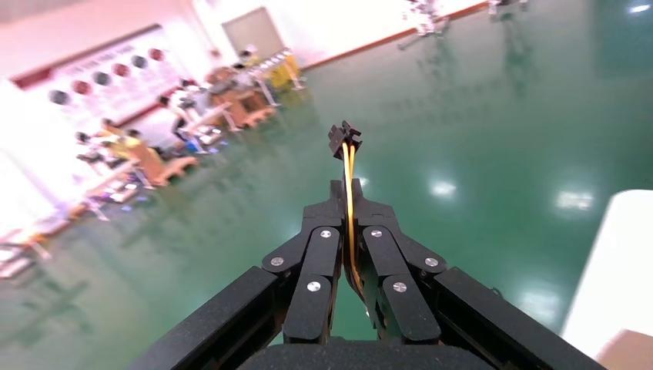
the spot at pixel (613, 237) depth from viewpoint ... 738 mm.
